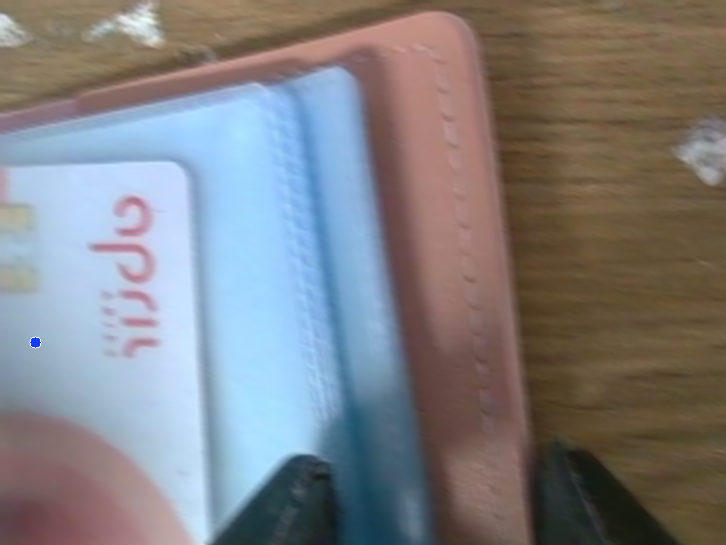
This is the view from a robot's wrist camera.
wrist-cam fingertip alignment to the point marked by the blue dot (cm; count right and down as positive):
-5.1, -1.2
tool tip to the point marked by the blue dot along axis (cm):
1.4
